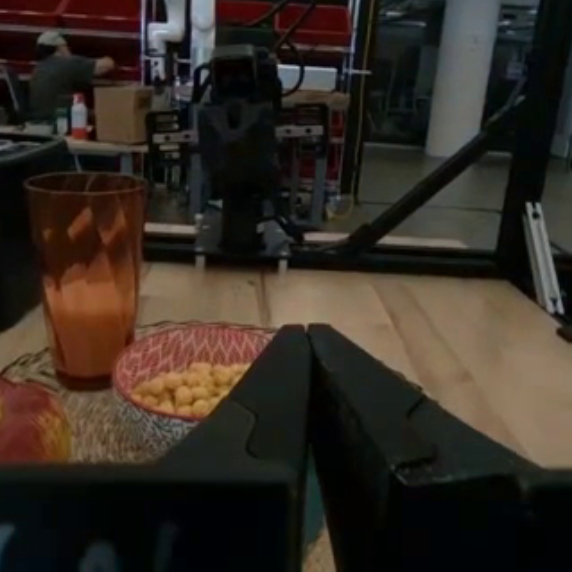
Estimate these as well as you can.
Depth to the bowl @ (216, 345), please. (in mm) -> I'd estimate 427 mm.
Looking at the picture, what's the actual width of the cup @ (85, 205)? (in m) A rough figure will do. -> Looks like 0.07 m.
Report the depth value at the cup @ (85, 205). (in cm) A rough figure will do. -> Around 40 cm.
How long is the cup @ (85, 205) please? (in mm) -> It's 172 mm long.
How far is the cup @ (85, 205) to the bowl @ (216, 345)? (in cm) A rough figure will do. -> That's roughly 14 cm.
